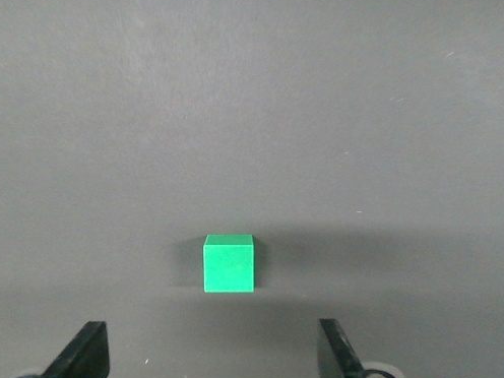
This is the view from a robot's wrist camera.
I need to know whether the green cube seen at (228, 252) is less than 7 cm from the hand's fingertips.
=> No.
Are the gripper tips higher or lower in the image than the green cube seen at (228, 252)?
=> Lower.
